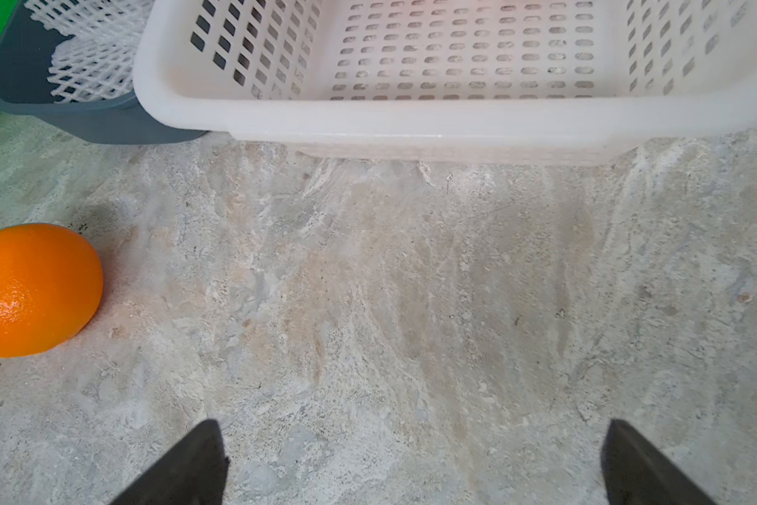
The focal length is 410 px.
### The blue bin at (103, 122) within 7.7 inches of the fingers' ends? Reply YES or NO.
NO

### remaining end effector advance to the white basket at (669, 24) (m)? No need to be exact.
0.16

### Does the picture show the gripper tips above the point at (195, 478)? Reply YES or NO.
YES

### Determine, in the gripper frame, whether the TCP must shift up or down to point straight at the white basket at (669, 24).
up

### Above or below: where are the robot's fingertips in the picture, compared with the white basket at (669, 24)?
below

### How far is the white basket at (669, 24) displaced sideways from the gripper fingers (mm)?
127 to the right

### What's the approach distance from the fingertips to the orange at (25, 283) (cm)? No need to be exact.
13

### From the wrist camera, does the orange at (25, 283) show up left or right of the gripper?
left

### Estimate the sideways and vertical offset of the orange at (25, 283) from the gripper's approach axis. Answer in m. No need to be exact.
0.22 to the left / 0.06 down

